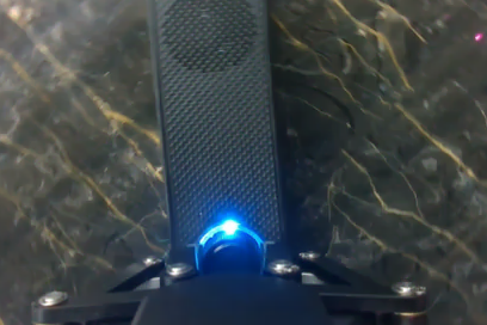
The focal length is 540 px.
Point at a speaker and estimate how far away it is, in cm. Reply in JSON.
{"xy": [208, 4], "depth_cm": 25.6}
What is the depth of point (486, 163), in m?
0.310
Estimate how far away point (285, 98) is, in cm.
31.4
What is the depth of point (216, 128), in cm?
25.9
